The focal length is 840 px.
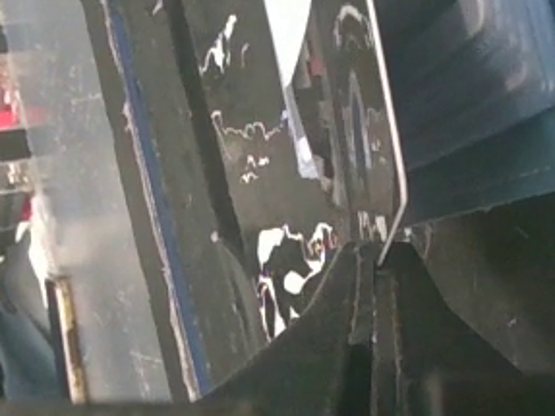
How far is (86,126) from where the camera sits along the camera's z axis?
508 millimetres

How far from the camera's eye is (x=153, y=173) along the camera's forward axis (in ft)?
1.26

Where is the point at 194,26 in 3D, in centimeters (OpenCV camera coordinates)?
(-2.8, -6.3, 29.1)

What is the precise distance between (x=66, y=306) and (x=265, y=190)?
1.609ft

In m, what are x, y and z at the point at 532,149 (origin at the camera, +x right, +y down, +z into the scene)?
(0.040, -0.009, 0.126)

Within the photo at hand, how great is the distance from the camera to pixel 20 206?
3.238 feet

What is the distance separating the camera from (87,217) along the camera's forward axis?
566 millimetres

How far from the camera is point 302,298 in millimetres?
244

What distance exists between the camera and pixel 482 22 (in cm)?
11.6

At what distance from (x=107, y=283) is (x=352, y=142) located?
41.0cm

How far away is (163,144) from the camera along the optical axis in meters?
0.37

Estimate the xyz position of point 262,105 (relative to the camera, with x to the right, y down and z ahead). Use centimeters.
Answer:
(-0.4, -3.0, 24.7)

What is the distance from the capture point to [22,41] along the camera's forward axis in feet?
2.37

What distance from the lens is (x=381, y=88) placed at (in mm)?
125

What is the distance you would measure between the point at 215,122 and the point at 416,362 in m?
0.21

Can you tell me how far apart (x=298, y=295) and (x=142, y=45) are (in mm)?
170
